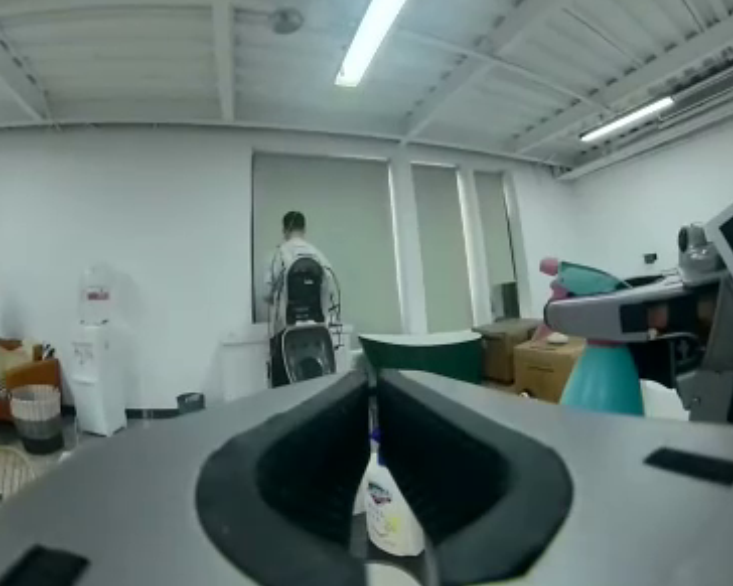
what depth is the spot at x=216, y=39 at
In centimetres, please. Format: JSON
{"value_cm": 132.0}

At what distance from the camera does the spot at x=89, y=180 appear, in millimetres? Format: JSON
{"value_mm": 2073}

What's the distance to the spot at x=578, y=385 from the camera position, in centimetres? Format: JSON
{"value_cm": 20.4}

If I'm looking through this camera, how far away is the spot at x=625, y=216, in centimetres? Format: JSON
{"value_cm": 358.3}

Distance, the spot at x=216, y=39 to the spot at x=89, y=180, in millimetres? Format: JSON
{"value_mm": 1898}

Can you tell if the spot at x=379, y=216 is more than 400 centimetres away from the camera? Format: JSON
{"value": false}

